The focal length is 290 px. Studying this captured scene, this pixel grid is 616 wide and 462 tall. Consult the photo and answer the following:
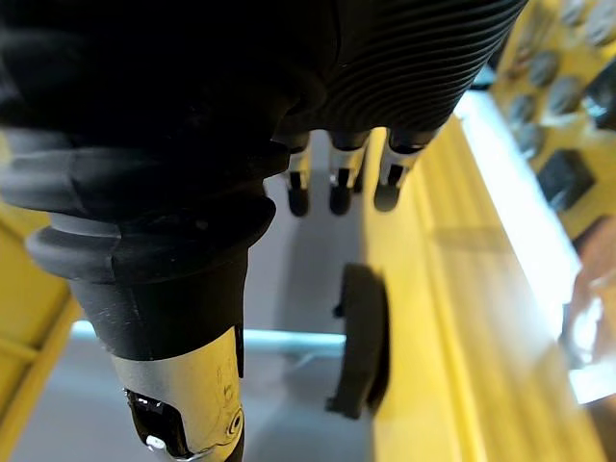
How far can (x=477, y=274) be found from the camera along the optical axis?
19.6 centimetres

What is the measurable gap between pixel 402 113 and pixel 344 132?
0.021 meters

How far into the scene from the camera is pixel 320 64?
0.212 feet

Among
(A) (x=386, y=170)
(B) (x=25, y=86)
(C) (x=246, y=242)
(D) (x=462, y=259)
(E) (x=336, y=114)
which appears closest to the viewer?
(B) (x=25, y=86)

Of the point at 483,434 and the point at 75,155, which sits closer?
the point at 75,155

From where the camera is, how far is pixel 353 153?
0.428 ft

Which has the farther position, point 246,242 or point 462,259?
point 462,259

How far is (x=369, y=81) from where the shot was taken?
7.9cm

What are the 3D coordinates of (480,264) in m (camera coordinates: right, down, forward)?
(0.122, 0.014, 0.200)

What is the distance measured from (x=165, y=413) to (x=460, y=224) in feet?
0.711

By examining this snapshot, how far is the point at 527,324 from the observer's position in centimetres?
17.7

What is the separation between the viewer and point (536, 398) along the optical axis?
15.4 cm

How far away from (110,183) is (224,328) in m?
0.044

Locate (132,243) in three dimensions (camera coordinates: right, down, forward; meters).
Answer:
(-0.034, 0.000, 0.058)

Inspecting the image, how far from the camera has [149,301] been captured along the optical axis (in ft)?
0.212

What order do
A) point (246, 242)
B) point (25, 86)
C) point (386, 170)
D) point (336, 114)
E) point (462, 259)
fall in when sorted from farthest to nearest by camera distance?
point (462, 259) → point (386, 170) → point (336, 114) → point (246, 242) → point (25, 86)

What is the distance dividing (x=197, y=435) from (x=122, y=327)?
0.040 meters

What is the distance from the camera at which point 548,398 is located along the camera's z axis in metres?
0.154

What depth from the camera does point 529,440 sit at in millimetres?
143

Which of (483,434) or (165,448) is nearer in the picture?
(165,448)

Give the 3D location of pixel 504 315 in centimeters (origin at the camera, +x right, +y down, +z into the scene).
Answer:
(12.4, 4.4, 18.0)

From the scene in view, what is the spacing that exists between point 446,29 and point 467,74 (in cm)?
1.9

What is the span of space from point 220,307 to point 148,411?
3.5 centimetres
